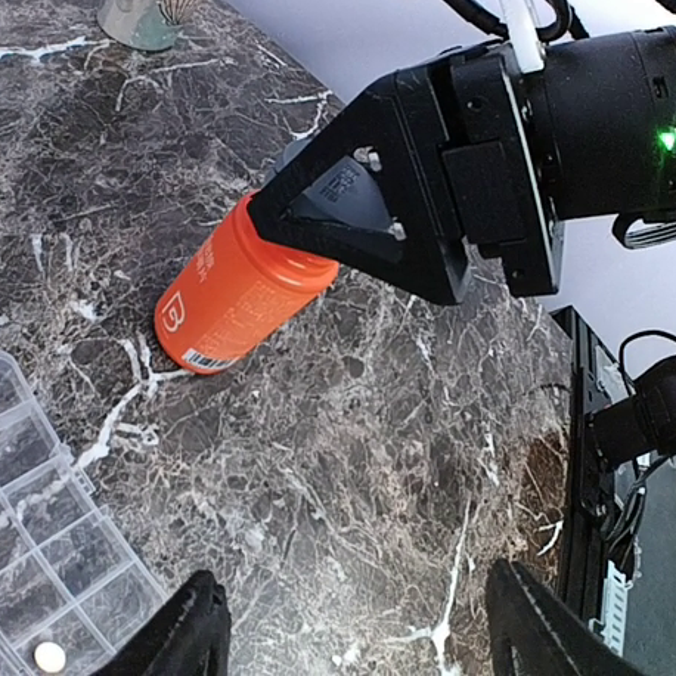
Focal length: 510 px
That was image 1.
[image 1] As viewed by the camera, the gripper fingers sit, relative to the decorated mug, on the right.
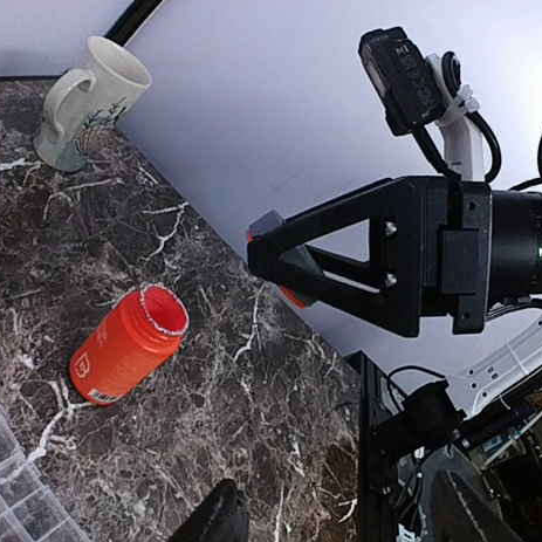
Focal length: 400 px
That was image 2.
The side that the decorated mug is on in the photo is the left.
